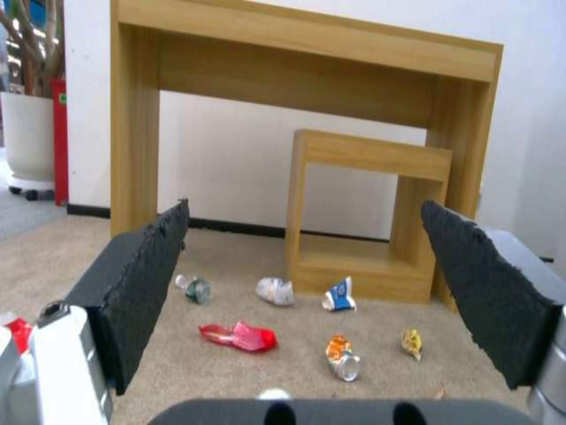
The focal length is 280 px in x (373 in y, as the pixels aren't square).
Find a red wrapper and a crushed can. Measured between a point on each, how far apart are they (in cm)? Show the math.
Red wrapper: pixel (244, 337), depth ≈ 77.3 cm
Crushed can: pixel (345, 363), depth ≈ 71.6 cm
Difference across the image ≈ 26.4 cm
Depth difference = 77.3 − 71.6 = 5.7 cm
Distance = √(difference across the image² + depth difference²) = √(26.4² + 5.7²) = 27.0 cm
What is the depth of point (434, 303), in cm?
116.6
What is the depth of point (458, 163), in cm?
113.7
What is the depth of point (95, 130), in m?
1.548
